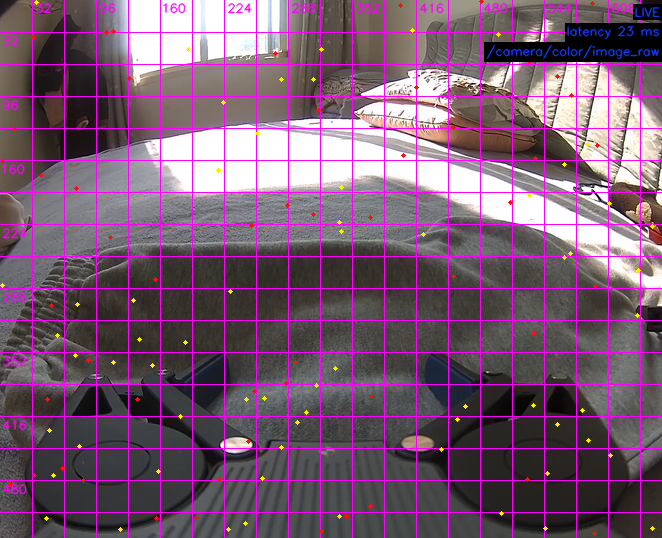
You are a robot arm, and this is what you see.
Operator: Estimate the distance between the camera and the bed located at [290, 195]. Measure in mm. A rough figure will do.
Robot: Around 382 mm
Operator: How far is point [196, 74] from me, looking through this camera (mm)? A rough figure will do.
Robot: Around 1823 mm
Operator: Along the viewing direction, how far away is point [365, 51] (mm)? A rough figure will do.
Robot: Around 2053 mm
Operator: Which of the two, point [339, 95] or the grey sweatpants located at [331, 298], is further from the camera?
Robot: Point [339, 95]
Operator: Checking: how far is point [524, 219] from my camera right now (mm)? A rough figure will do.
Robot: Around 333 mm
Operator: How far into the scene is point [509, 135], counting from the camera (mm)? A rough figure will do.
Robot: Around 726 mm
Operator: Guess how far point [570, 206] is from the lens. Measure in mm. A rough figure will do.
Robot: Around 394 mm
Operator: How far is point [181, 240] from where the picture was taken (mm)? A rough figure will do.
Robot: Around 280 mm
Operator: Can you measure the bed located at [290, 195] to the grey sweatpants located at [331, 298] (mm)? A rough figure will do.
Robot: Around 241 mm
